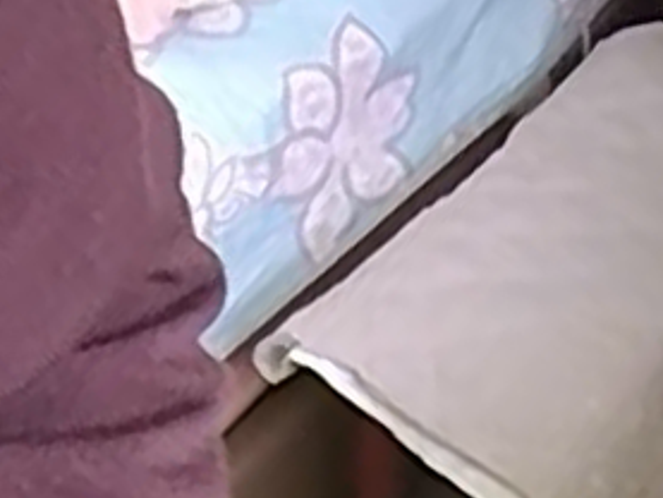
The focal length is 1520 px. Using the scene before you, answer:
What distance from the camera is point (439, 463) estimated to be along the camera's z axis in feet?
3.191

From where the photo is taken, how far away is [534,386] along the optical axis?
0.955 m

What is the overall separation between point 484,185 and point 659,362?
200 millimetres

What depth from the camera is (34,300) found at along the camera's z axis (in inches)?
11.73

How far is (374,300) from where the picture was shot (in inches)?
40.39

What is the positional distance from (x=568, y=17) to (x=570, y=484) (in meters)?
0.571

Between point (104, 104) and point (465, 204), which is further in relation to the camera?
point (465, 204)

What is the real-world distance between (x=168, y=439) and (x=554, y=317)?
0.704 metres

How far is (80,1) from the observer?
0.908ft

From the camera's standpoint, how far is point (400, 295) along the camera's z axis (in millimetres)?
1022

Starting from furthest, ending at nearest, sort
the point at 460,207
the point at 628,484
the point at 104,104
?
the point at 460,207
the point at 628,484
the point at 104,104

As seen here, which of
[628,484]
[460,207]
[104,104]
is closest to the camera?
[104,104]

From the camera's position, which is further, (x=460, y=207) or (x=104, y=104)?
(x=460, y=207)

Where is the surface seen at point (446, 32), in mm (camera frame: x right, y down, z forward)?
(98, -184, 1287)

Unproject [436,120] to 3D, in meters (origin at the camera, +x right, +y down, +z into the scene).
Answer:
(0.091, -0.110, 1.304)

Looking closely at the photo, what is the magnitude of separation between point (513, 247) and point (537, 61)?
37.5cm

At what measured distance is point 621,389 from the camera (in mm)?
957

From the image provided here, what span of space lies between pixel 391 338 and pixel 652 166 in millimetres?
250

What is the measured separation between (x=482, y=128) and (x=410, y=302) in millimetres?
340

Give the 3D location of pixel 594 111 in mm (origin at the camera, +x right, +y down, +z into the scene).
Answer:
(198, -104, 1134)

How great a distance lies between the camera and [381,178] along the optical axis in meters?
1.272

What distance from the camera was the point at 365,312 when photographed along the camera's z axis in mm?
1022
